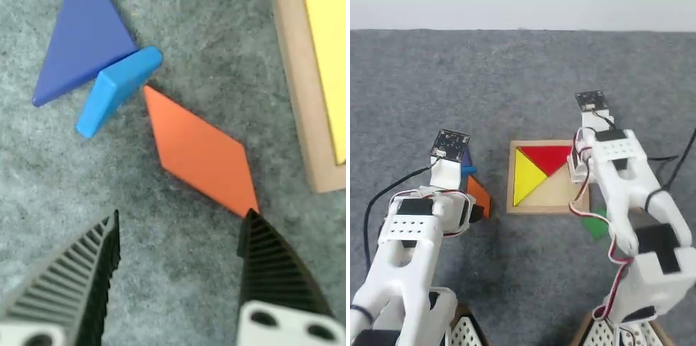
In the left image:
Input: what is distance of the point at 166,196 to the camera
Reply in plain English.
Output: 14.6cm.
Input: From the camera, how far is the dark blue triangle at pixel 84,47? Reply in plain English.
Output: It's about 13.2cm away.
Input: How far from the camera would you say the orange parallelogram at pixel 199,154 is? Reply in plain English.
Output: Roughly 13.6cm from the viewpoint.
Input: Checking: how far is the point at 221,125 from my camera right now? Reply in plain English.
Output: Roughly 14.4cm from the viewpoint.
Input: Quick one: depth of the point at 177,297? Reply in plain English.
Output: That's 14.6cm.
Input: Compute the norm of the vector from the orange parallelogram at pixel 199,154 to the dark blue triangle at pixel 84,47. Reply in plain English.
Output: approx 6.5cm
